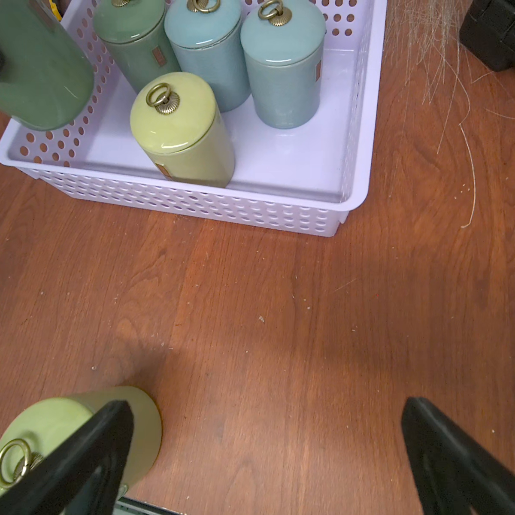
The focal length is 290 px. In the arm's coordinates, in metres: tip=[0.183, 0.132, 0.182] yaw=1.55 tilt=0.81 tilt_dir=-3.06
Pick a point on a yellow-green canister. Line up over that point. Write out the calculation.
Yellow-green canister: pixel (177, 127)
Where the gripper would land: (289, 383)
Error right in the image ~ -0.088 m
Error up in the image ~ 0.188 m
Image right, in the arm's axes = (cos(yaw), sin(yaw)) = (cos(1.55), sin(1.55)) = (0.021, 1.000)
Image up, in the arm's axes = (-sin(yaw), cos(yaw)) = (-1.000, 0.021)
Move = error right * image right + error up * image up = -0.088 * (0.021, 1.000) + 0.188 * (-1.000, 0.021) = (-0.190, -0.084) m
Goal = tip + move = (0.183, 0.132) + (-0.190, -0.084) = (-0.007, 0.048) m
Length of the move = sqrt((-0.190)**2 + (-0.084)**2) = 0.208 m
Lined up to begin with (within 0.02 m)? 0.208 >= 0.02, so no
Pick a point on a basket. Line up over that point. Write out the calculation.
Basket: pixel (298, 185)
Where the gripper would land: (289, 383)
Error right in the image ~ 0.011 m
Error up in the image ~ 0.185 m
Image right, in the arm's axes = (cos(yaw), sin(yaw)) = (cos(1.55), sin(1.55)) = (0.021, 1.000)
Image up, in the arm's axes = (-sin(yaw), cos(yaw)) = (-1.000, 0.021)
Move = error right * image right + error up * image up = 0.011 * (0.021, 1.000) + 0.185 * (-1.000, 0.021) = (-0.185, 0.015) m
Goal = tip + move = (0.183, 0.132) + (-0.185, 0.015) = (-0.002, 0.147) m
Length of the move = sqrt((-0.185)**2 + 0.015**2) = 0.186 m
Lined up to begin with (within 0.02 m)? 0.186 >= 0.02, so no
